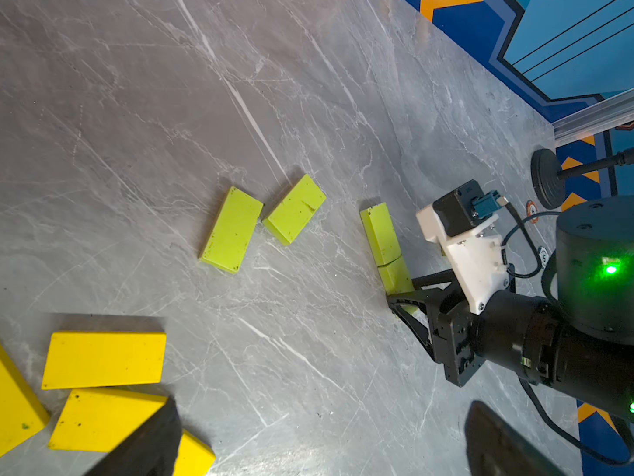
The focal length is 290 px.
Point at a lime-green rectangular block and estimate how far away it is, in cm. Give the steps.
Position in the image: (377, 220)
Edge pixels: (372, 206), (390, 262)
Span in the image = √((390 − 372)² + (262 − 206)²) = 59 px
True span ≈ 6.0 cm
Distance = focal length × true span / span in the image = 290 × 6.0 / 59 = 29.5 cm
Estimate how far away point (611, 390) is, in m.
0.18
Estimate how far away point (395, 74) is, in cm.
38.3
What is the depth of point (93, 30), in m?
0.21
